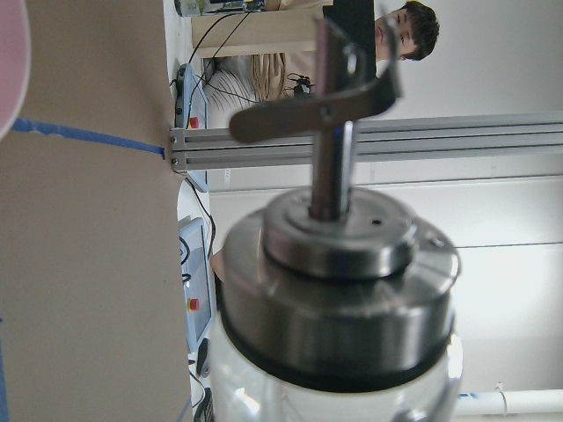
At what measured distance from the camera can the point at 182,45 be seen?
1111 millimetres

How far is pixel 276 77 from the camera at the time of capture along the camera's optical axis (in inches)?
64.18

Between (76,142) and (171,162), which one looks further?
(171,162)

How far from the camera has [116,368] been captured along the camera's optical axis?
42.2cm

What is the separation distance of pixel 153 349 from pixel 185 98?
66.6 cm

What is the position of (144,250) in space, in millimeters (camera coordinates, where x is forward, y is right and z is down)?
(511, -173, 51)

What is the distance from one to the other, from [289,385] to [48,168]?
0.265 m

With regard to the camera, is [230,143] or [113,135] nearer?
[113,135]

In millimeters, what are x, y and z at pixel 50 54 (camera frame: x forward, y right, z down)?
(334, -191, -128)

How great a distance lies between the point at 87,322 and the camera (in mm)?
370

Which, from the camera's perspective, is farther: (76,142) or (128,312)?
(128,312)

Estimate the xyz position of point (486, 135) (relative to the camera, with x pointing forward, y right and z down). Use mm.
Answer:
(585, 294, -106)

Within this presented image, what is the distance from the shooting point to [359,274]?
165 millimetres

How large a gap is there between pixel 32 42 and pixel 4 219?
5.58 inches

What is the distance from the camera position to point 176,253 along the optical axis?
641 millimetres

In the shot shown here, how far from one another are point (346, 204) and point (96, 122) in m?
0.317

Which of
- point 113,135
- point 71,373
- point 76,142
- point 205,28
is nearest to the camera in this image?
point 71,373

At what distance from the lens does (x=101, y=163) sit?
41.2 centimetres

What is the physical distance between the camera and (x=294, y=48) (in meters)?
1.259

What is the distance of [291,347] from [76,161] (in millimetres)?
292

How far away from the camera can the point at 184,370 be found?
65.1 cm

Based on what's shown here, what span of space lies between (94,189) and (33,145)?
93 mm

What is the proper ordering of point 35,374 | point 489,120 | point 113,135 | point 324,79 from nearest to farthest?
point 324,79, point 35,374, point 113,135, point 489,120
